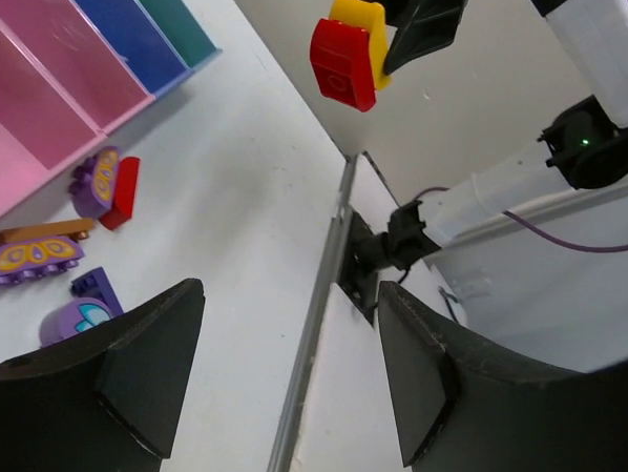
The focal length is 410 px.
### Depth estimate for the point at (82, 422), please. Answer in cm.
7.1 centimeters

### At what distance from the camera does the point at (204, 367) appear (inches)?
15.4 inches

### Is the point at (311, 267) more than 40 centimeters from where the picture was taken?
yes

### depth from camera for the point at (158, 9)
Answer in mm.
451 millimeters

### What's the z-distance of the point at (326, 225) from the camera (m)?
0.692 meters

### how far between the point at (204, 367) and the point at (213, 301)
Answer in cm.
7.0 centimeters

